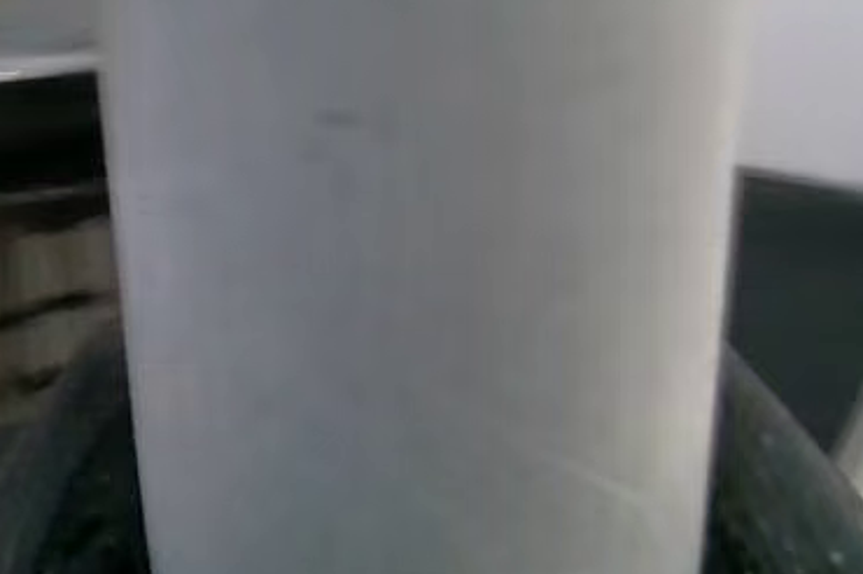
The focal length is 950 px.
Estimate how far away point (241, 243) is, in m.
0.052
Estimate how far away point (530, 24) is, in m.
0.049
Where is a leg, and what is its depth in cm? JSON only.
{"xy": [416, 239], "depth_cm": 5.0}
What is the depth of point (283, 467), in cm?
5.2
